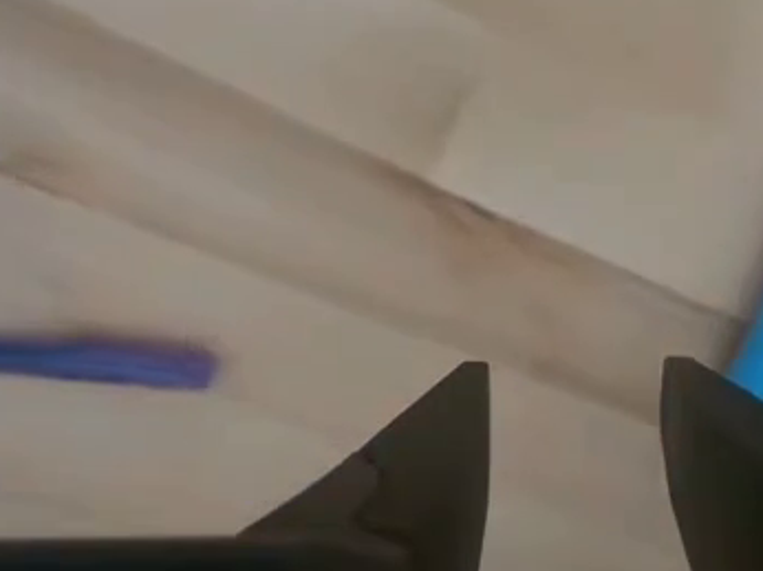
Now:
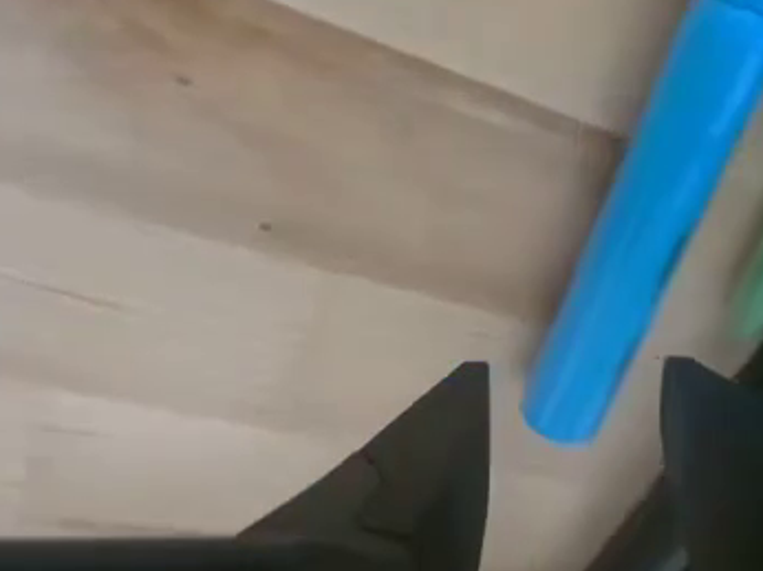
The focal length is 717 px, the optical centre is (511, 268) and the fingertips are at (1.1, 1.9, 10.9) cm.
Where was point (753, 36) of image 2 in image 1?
out of view
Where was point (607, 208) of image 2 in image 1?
[736, 361]
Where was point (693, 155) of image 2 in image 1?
out of view
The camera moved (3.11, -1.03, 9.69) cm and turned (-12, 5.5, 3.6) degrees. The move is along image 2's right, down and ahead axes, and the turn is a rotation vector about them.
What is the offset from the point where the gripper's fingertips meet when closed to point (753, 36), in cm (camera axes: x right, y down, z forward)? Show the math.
In image 1: out of view, so can't triangulate
Depth by eye ≈ 10.8 cm
Right of the camera = (x − centre x) × depth ÷ focal length = (753 − 511) × 10.8 ÷ 717 = 3.6 cm
Down from the camera = (y − centre y) × depth ÷ focal length = (36 − 268) × 10.8 ÷ 717 = -3.5 cm
From the fingertips = (right, down, depth) − fingertips = (3.6, -3.5, 10.8) − (1.1, 1.9, 10.9) = (2.5, -5.4, -0.1) cm
Would the fingertips close on that exact spot? no
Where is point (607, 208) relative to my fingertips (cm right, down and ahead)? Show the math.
In image 1: (736, 361)
Lens distortion: small
Without the rotation = (736, 361) rotated by (12, -5.5, -3.6) degrees = (662, 198)
Parallax in x = 662 − 607 = 55 px
Pixels from centre = 662 − 511 = 151 px
Depth = (focal length × move right − pixels from centre × move ahead) ÷ parallax = (717 × 3.11 − 151 × 9.69) ÷ 55 = (2229.87 − 1463.19) ÷ 55 = 766.68 ÷ 55 = 13.9 cm
Right of the camera = (x − centre x) × depth ÷ focal length = (607 − 511) × 13.9 ÷ 717 = 1.9 cm
Down from the camera = (y − centre y) × depth ÷ focal length = (208 − 268) × 13.9 ÷ 717 = -1.2 cm
From the fingertips = (right, down, depth) − fingertips = (1.9, -1.2, 13.9) − (1.1, 1.9, 10.9) = (0.8, -3.1, 3.0) cm
Would the fingertips close on that exact spot? no
